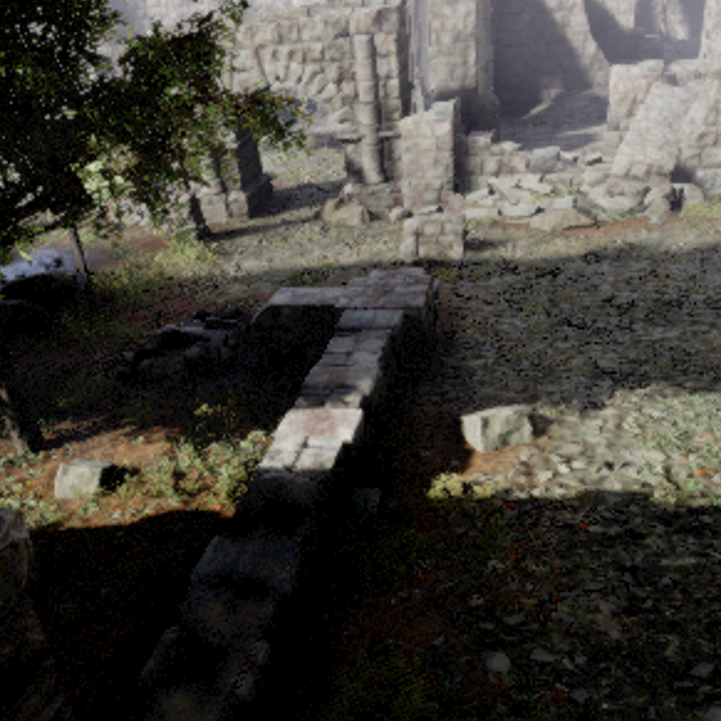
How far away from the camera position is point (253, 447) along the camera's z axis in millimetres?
10261

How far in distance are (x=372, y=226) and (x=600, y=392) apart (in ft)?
36.1

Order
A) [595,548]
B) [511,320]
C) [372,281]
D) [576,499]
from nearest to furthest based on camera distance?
[595,548] → [576,499] → [372,281] → [511,320]

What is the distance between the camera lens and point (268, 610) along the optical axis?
6170mm

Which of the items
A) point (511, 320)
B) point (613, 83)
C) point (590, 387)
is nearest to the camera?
point (590, 387)

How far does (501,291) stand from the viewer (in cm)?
1505

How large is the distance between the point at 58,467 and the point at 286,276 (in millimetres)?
8375

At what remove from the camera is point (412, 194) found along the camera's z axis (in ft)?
69.2

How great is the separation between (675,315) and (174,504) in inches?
337

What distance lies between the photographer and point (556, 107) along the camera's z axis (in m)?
28.0

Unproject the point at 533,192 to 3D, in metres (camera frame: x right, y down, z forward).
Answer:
(4.16, -4.01, 20.00)

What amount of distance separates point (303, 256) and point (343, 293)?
697 cm

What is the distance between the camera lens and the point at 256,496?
759 centimetres

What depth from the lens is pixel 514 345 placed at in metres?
12.3

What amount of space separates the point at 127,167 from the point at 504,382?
6.29 metres

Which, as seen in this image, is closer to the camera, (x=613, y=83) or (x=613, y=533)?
(x=613, y=533)

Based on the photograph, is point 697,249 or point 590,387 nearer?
point 590,387

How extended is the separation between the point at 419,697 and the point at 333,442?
3.05 meters

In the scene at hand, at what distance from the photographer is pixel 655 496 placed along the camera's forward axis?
8.49 meters

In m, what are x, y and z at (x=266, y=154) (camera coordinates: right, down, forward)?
(-3.64, -7.61, 30.46)

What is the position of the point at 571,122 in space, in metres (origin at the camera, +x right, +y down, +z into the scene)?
(6.82, -7.68, 27.26)

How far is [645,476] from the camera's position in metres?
8.78

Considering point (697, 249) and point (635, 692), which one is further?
point (697, 249)
